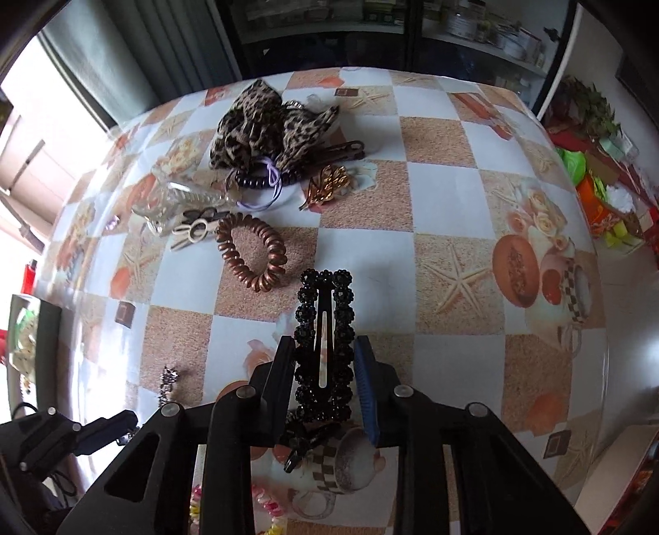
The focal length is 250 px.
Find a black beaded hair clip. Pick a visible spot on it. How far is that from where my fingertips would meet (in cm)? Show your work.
Where the fingertips would meet: pixel (324, 350), depth ≈ 12.9 cm
Black beaded hair clip: pixel (321, 403), depth ≈ 11.4 cm
Forward = object depth - fingertip depth = 11.4 - 12.9 = -1.5 cm
Right of the fingertips ≈ -0.2 cm
Down from the fingertips ≈ 2.4 cm
Total distance = √(forward² + right² + down²) = √((-1.5)² + (-0.2)² + 2.4²) = 2.8 cm
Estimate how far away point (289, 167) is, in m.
0.17
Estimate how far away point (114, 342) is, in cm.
15.9
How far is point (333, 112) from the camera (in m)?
0.14
